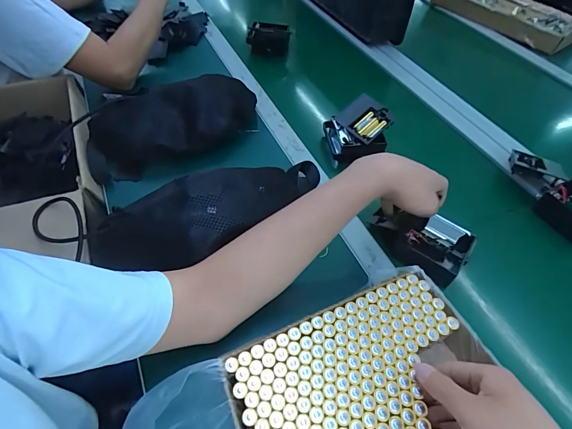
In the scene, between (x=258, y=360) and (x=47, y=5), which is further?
(x=47, y=5)

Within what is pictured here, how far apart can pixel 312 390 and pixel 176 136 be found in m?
0.427

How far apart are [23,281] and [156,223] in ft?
0.585

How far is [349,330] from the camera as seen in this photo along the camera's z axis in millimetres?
373

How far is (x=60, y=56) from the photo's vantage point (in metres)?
0.646

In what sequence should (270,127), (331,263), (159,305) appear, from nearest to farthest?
(159,305) → (331,263) → (270,127)

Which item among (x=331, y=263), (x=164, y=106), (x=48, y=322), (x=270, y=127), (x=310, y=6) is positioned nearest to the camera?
(x=48, y=322)

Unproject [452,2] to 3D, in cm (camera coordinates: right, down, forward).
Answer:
(52.3, -66.7, 107.5)

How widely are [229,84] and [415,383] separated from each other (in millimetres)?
558

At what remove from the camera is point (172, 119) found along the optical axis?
580 mm

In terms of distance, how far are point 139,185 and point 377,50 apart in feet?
2.249

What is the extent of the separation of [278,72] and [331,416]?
0.804 m

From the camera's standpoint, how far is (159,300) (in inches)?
12.54

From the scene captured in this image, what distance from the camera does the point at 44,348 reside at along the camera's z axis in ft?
0.824

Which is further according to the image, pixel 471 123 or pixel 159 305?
pixel 471 123

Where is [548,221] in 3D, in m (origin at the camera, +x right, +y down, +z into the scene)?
(0.430, 0.010, 0.571)

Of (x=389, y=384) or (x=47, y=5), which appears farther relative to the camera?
(x=47, y=5)

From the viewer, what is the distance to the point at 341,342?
36.6 centimetres

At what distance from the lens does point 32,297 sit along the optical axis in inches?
9.92

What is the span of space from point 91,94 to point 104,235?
1.338ft

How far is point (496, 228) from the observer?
640mm

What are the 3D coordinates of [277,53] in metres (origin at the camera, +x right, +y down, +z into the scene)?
(-0.023, -0.402, 0.853)

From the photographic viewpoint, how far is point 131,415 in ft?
1.147
